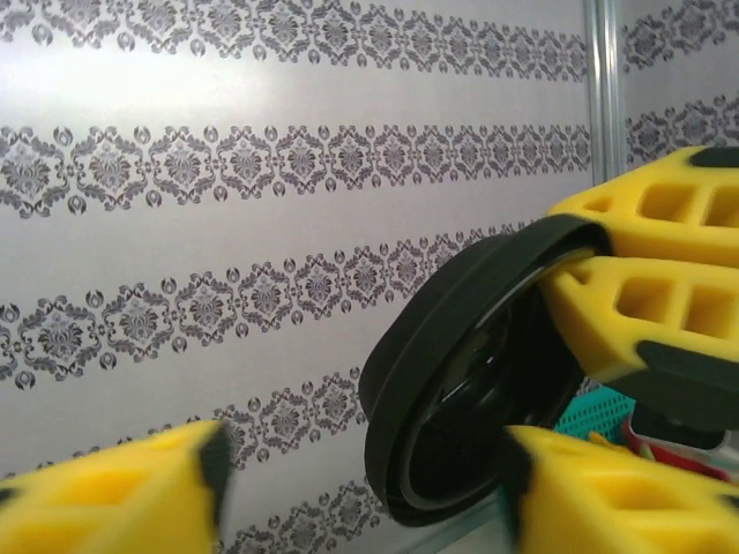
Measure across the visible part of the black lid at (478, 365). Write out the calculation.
True size ≈ 8.2 cm
Edge pixels: (369, 483), (604, 230)
Size in pixels = √((604 − 369)² + (483 − 230)²) = 345 px
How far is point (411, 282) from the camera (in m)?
0.557
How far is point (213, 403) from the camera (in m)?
0.441
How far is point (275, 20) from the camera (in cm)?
45.5
